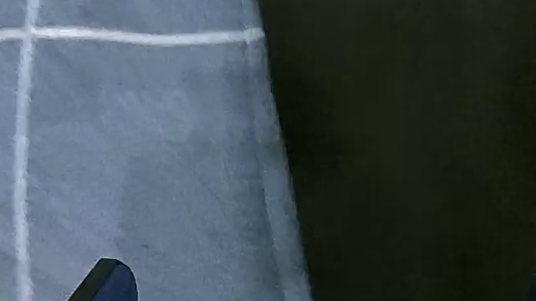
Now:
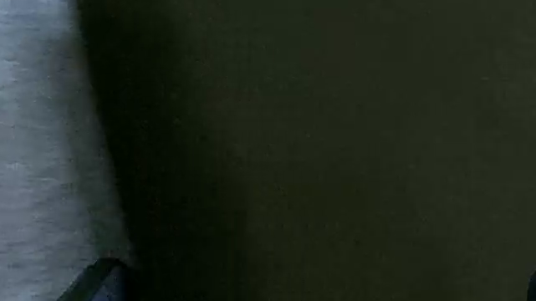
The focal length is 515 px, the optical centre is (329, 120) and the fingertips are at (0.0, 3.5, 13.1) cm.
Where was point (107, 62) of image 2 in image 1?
[289, 119]
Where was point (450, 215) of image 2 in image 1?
out of view
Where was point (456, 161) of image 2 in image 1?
out of view
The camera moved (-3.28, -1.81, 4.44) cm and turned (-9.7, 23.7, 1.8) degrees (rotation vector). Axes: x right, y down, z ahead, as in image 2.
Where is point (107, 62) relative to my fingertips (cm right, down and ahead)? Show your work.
Match in image 1: (289, 119)
Lens distortion: too large to triangulate
Depth ≈ 12.0 cm
Right of the camera ≈ -5.5 cm
Down from the camera ≈ -1.5 cm
Offset = (right, down, depth) - fingertips = (-5.5, -1.5, 12.0) - (0.0, 3.5, 13.1) = (-5.5, -5.0, -1.1) cm
Would closing now pinch that exact spot? no
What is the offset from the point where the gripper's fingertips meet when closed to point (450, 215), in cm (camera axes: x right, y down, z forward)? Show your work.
Match in image 1: out of view, so can't triangulate
Depth ≈ 16.5 cm
Right of the camera = (x - centre x) * depth / focal length = (450 - 329) * 16.5 / 515 = 3.9 cm
Down from the camera = (y - centre y) * depth / focal length = (215 - 120) * 16.5 / 515 = 3.0 cm
Offset = (right, down, depth) - fingertips = (3.9, 3.0, 16.5) - (0.0, 3.5, 13.1) = (3.9, -0.5, 3.4) cm
Would closing now pinch that exact spot? no
